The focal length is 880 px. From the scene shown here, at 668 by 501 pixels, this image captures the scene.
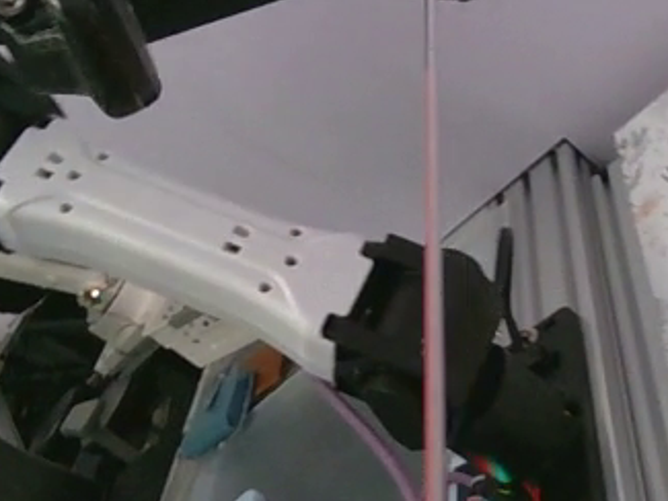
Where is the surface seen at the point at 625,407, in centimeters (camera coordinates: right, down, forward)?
(16.0, 8.6, 46.6)

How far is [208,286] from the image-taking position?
17.21 inches

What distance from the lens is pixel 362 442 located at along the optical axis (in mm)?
679

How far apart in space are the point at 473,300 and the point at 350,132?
342 mm

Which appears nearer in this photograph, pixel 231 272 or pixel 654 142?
pixel 231 272

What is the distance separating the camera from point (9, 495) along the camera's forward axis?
228.9 cm

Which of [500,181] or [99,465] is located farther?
[99,465]

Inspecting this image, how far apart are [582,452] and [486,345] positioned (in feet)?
0.289

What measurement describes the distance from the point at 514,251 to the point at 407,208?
0.134 metres

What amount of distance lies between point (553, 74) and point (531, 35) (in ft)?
0.124

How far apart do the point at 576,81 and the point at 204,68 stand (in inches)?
11.57

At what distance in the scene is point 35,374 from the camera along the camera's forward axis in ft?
11.242

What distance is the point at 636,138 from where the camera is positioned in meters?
0.637

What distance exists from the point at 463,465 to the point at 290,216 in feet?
1.186

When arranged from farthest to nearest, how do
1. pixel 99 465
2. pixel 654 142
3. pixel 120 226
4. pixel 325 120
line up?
pixel 99 465 > pixel 325 120 > pixel 654 142 > pixel 120 226

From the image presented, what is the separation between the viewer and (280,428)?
82.9cm

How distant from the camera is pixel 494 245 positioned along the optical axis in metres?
0.709

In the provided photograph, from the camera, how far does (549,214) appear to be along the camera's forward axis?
2.182ft

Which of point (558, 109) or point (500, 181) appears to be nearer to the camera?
point (558, 109)

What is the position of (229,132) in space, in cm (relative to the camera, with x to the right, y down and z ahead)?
(-8.4, -9.7, 75.5)

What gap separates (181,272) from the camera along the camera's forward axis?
0.439m

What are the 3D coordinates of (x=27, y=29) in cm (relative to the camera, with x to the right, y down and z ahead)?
(-4.9, -3.6, 15.2)

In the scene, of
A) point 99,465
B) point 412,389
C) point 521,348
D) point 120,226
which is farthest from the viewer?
point 99,465
